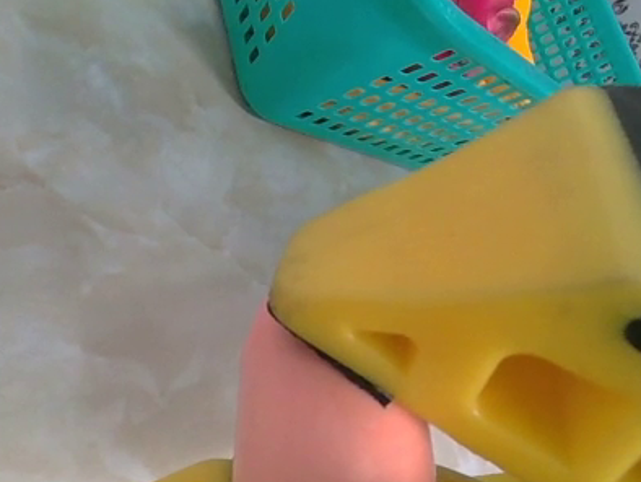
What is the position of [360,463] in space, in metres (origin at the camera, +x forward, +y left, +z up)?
(0.059, -0.004, -0.021)

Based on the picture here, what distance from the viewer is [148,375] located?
19.1cm

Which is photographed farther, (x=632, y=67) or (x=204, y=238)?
(x=632, y=67)

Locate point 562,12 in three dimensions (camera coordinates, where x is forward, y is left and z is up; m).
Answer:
(0.493, -0.185, 0.174)

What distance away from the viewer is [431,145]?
32.6 cm

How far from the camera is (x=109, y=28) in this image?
0.24 meters

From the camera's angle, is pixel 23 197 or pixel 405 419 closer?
pixel 405 419

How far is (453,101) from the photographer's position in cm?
27.3

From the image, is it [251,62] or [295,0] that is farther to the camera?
[251,62]

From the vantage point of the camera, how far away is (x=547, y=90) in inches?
9.58

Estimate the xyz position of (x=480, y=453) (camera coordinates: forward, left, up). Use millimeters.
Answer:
(59, -15, -20)

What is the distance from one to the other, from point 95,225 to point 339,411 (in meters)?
0.16

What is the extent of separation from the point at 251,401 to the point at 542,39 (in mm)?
495

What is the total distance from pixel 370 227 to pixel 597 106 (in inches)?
1.01

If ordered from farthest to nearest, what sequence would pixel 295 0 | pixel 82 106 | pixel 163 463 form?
1. pixel 295 0
2. pixel 82 106
3. pixel 163 463

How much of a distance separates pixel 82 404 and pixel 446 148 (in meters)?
0.22

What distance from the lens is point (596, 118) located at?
63 mm

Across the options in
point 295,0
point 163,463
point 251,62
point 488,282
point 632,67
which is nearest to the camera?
point 488,282

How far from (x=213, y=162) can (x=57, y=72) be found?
2.55 inches

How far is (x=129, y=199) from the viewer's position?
213mm

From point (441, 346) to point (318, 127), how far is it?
0.25 metres

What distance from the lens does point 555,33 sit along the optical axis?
1.615 feet

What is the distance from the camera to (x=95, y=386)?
0.18m
